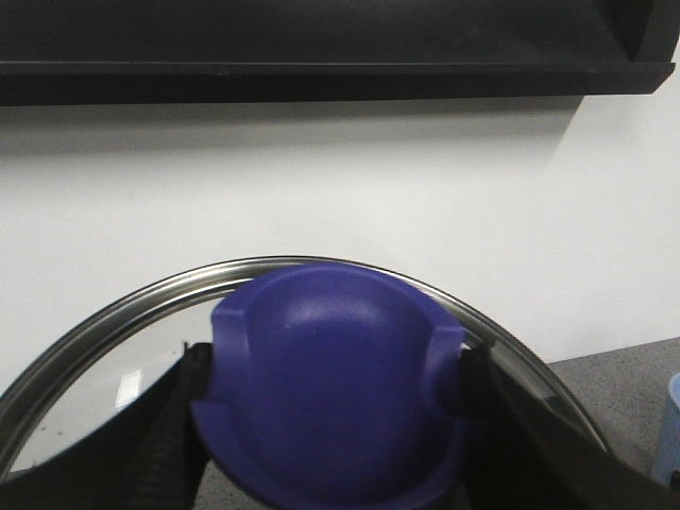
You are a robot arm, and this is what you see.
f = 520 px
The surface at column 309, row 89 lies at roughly 12.3 inches from the camera.
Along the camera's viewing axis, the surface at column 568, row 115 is 17.8 inches out.
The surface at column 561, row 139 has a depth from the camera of 18.0 inches.
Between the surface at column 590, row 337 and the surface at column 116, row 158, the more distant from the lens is the surface at column 590, row 337.
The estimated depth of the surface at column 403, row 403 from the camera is 4.2 inches.
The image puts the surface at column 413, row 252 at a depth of 17.8 inches.
